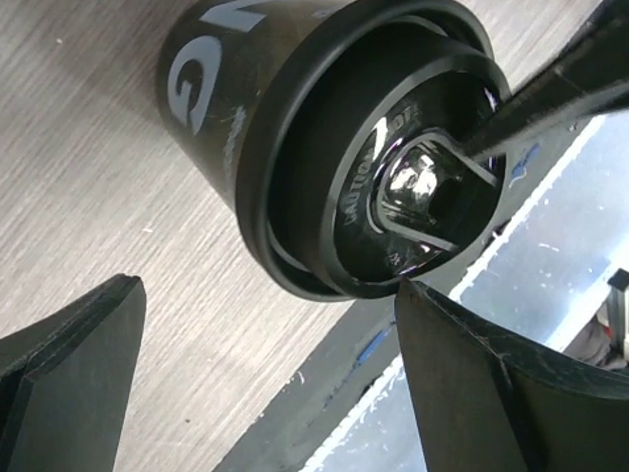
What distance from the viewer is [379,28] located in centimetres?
12.1

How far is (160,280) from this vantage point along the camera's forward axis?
23.8 centimetres

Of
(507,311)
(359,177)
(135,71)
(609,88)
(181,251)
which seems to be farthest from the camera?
(507,311)

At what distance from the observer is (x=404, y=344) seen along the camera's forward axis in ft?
0.465

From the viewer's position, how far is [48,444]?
3.30 inches

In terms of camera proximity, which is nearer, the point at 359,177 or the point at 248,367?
the point at 359,177

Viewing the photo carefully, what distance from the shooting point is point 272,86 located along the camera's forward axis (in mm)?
113

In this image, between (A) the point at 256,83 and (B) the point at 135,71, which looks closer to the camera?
(A) the point at 256,83

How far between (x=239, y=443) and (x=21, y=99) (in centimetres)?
27.5

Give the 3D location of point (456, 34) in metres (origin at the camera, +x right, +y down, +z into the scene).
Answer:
(0.037, -0.052, 0.136)

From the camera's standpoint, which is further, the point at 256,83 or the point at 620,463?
the point at 256,83

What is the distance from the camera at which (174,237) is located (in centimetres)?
23.1

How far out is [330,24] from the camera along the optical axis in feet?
0.373

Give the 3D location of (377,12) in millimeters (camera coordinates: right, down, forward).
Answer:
(14, -50, 115)

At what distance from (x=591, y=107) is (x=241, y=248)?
7.19 inches

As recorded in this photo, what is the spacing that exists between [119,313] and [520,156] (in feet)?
1.165

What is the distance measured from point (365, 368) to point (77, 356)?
1.123ft

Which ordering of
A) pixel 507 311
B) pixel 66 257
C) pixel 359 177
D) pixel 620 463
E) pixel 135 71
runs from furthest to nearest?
pixel 507 311
pixel 66 257
pixel 135 71
pixel 359 177
pixel 620 463

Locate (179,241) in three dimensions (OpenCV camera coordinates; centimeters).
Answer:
(-6.2, 0.3, 23.4)

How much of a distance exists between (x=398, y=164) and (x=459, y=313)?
0.039 m

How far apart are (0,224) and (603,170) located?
0.529 meters

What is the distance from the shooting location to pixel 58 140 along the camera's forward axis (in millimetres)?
175

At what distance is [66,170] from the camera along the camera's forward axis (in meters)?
0.183
